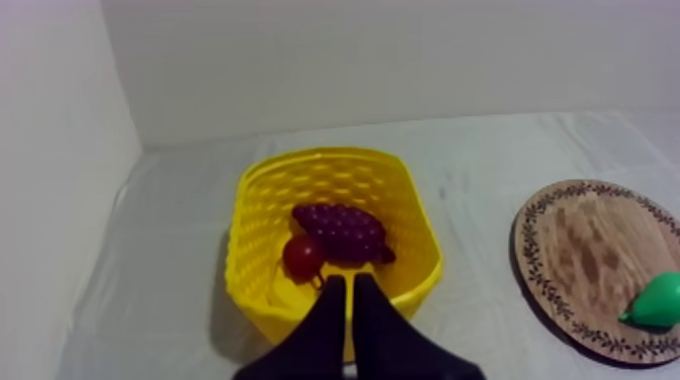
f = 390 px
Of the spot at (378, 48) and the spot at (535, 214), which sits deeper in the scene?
spot at (378, 48)
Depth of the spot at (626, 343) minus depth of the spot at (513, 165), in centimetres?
-26.0
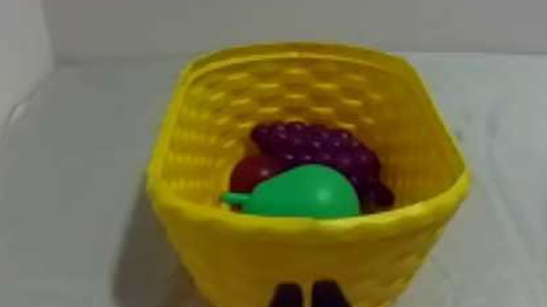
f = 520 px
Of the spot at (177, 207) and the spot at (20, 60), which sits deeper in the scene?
spot at (20, 60)
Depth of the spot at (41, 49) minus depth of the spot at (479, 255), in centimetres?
28.5
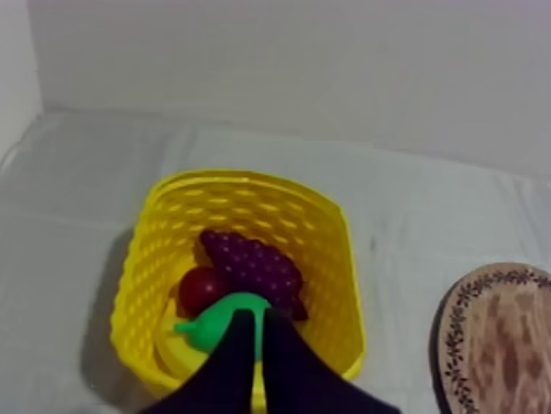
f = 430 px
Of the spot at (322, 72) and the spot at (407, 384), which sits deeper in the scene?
spot at (322, 72)
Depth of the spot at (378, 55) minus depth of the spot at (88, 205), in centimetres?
7.7
